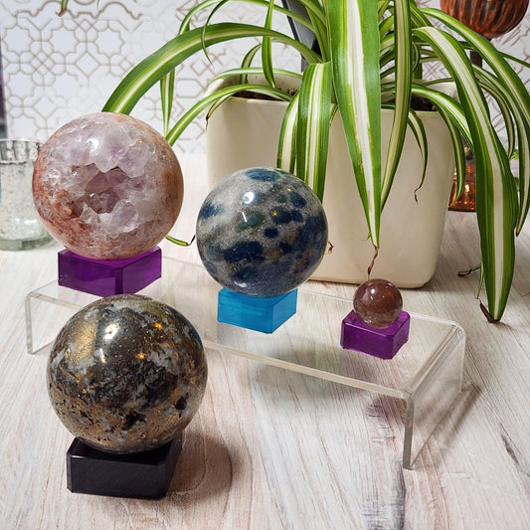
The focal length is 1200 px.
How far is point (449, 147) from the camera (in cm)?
67.7
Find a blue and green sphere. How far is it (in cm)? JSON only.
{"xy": [262, 232], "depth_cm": 55.0}
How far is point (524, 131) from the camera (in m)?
0.655
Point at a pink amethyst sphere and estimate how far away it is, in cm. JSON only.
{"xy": [106, 186], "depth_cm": 58.2}
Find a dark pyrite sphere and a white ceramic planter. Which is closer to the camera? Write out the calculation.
Dark pyrite sphere: at (126, 374), depth ~ 49.2 cm
White ceramic planter: at (341, 195), depth ~ 68.6 cm
Comparison: 49.2 < 68.6
Closer: dark pyrite sphere
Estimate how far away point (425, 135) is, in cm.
65.8
